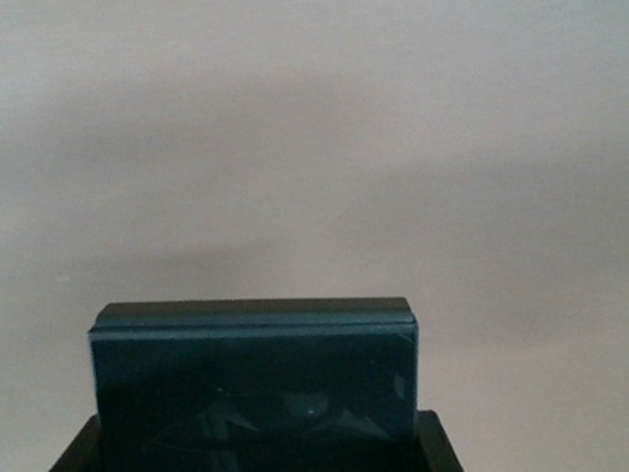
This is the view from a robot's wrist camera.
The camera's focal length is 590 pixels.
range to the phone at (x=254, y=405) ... 5.1 inches.
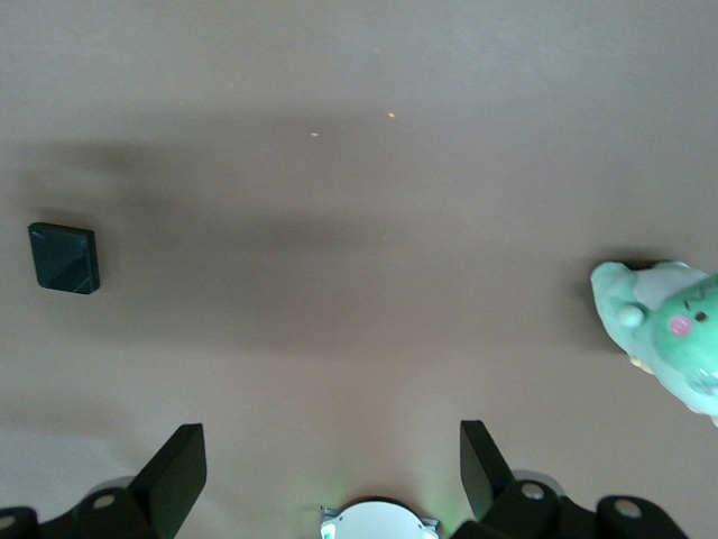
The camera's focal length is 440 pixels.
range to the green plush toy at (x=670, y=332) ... 14.6 inches.
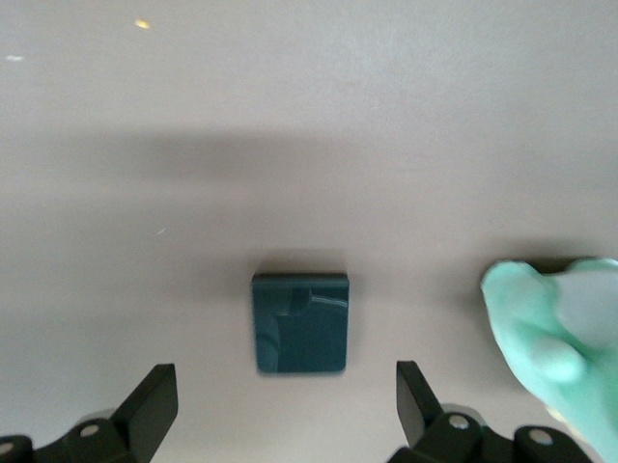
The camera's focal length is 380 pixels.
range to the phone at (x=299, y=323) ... 10.9 inches.
